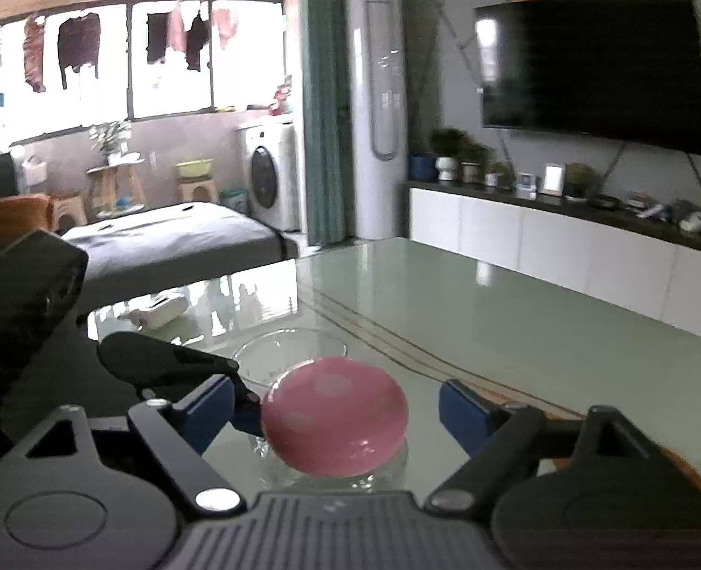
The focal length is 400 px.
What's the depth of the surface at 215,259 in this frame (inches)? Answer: Roughly 42.9 inches from the viewpoint.
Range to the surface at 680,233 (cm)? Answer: Somewhere near 114.4 centimeters.
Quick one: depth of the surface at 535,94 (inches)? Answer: I'd say 64.8 inches.
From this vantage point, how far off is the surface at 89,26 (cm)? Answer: 208.8 centimeters, roughly.
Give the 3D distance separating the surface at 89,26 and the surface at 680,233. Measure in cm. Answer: 377.4 centimeters or so.
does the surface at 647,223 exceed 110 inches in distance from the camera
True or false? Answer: False.
